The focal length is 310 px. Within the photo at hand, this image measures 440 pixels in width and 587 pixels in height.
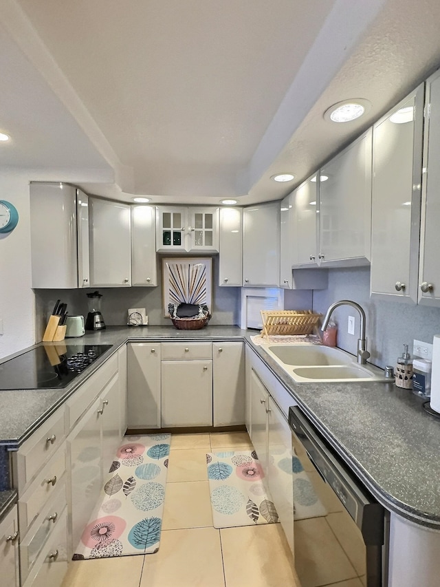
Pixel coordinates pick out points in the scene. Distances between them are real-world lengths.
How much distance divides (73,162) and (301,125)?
1.55 m

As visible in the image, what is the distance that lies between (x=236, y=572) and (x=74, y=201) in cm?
257

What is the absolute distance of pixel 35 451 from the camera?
1119mm

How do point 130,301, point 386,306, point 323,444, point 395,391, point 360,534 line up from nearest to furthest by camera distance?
point 360,534 → point 323,444 → point 395,391 → point 386,306 → point 130,301

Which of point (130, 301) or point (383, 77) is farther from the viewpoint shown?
point (130, 301)

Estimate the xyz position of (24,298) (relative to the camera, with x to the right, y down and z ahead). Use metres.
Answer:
(-1.45, 0.04, 2.27)

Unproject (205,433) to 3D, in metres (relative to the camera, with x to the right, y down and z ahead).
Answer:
(-0.14, 1.28, 2.79)

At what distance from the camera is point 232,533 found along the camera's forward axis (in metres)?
1.69

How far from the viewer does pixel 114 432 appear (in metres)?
2.22

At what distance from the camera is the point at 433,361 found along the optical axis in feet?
3.70

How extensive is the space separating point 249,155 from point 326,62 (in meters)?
1.28

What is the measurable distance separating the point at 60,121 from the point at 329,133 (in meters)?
1.34

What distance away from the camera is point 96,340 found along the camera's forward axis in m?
2.54

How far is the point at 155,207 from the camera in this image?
2939mm

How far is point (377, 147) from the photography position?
1.28m

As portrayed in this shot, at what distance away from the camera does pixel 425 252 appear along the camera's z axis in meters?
1.02

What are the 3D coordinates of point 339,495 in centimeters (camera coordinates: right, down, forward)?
(35, 60, 90)

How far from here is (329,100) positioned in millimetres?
1231

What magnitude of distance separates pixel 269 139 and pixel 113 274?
1761 millimetres

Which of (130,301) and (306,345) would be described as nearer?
(306,345)

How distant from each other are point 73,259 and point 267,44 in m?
1.93

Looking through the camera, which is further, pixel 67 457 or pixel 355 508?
pixel 67 457

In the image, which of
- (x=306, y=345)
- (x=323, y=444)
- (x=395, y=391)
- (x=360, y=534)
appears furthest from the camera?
(x=306, y=345)
